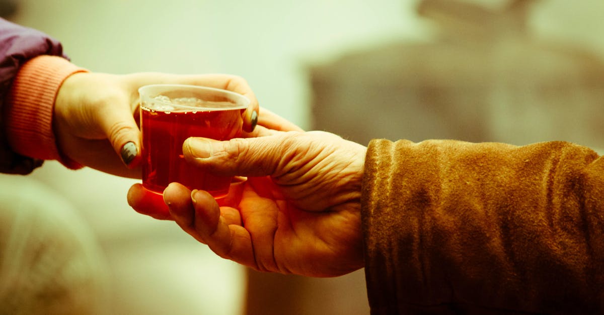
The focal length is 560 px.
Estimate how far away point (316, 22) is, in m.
0.534
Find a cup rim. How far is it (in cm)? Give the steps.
Pixel: (199, 87)
Opposite edges: (138, 92), (250, 101)
Size in pixels = √((250 − 138)² + (101 − 92)²) = 112 px
Physical size ≈ 7.2 cm
Distance from the camera = focal length × physical size / size in pixels = 560 × 7.2 / 112 = 36.0 cm
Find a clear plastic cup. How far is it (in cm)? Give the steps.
Pixel: (183, 124)
Opposite edges: (155, 192), (207, 88)
Size in pixels = √((207 − 155)² + (192 − 88)²) = 116 px
Physical size ≈ 7.0 cm
Distance from the camera = focal length × physical size / size in pixels = 560 × 7.0 / 116 = 33.8 cm
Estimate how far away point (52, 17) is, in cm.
59.0
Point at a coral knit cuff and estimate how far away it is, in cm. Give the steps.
Pixel: (36, 108)
Opposite edges: (32, 156), (42, 56)
Size in pixels = √((42 − 32)² + (156 − 56)²) = 100 px
Physical size ≈ 7.9 cm
Distance from the camera = focal length × physical size / size in pixels = 560 × 7.9 / 100 = 44.2 cm
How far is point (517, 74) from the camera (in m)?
0.530
